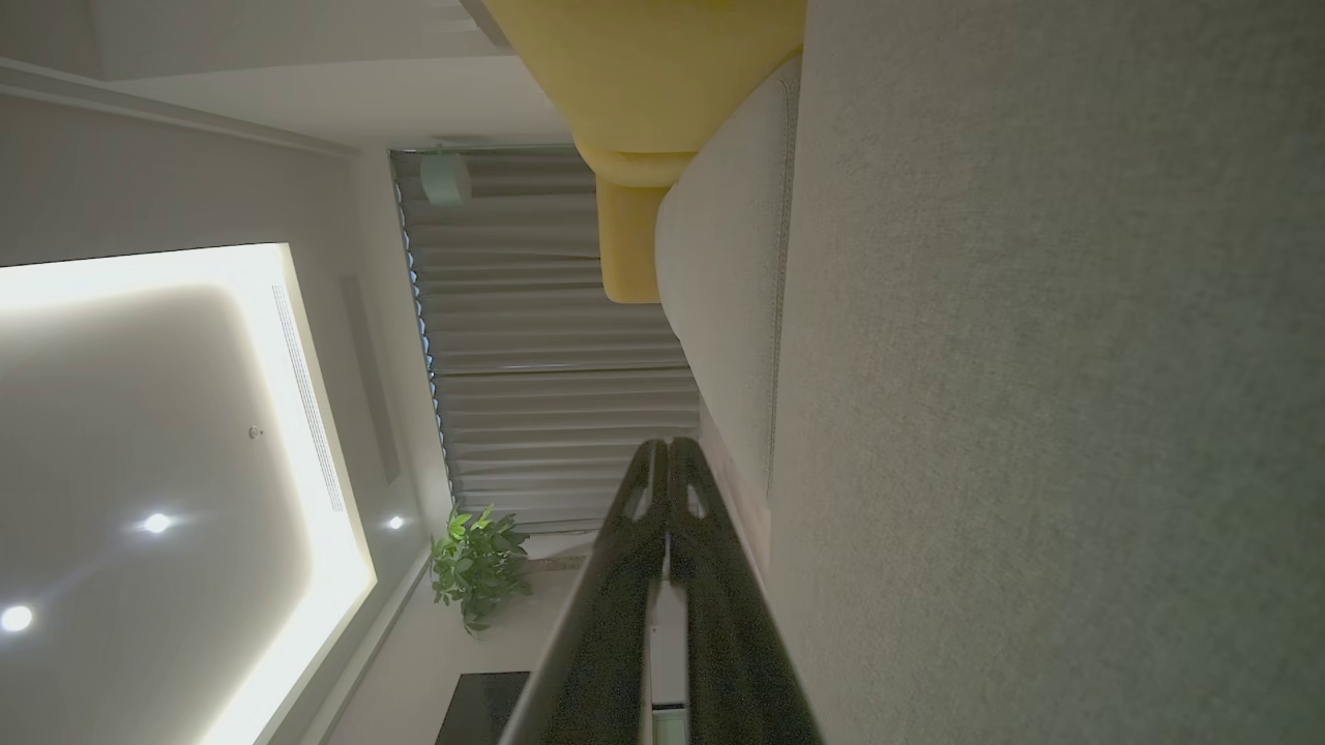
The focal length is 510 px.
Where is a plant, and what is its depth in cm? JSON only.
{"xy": [476, 563], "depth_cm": 339.2}
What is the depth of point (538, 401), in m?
4.004
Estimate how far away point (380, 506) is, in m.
3.593
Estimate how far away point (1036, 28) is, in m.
0.136
